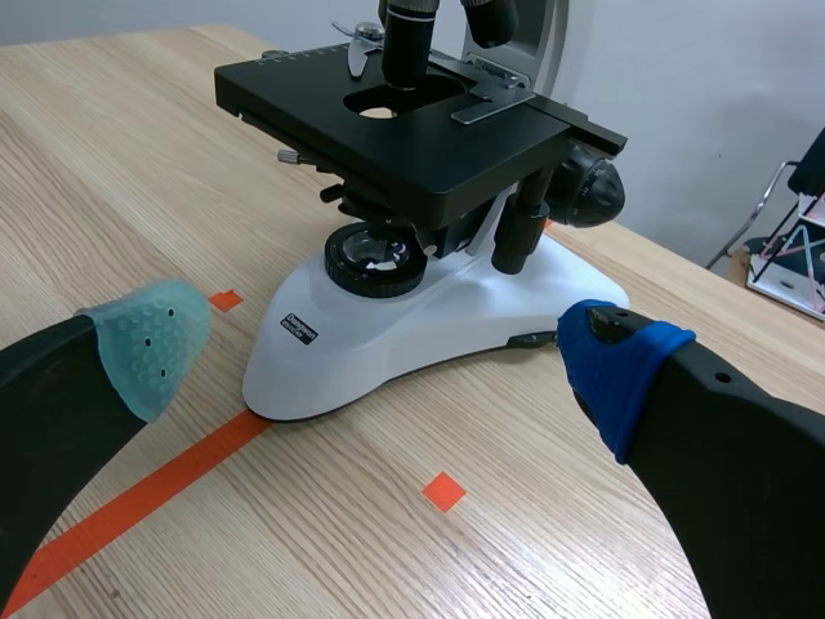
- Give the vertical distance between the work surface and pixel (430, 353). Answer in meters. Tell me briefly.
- It's 0.03 m up.
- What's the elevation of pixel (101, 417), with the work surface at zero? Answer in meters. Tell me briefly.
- It's 0.20 m up.
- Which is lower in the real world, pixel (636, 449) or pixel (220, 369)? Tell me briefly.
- Pixel (220, 369) is lower.
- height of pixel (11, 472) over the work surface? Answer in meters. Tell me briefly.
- Its height is 0.20 m.
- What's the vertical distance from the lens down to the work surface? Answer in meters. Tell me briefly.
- It's 0.28 m up.
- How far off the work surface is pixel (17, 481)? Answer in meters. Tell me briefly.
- It's 0.20 m up.
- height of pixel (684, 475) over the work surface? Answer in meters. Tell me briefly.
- It's 0.21 m up.
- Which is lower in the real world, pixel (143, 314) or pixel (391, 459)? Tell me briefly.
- It's pixel (391, 459).
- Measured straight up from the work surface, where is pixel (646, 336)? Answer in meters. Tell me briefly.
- Its height is 0.22 m.
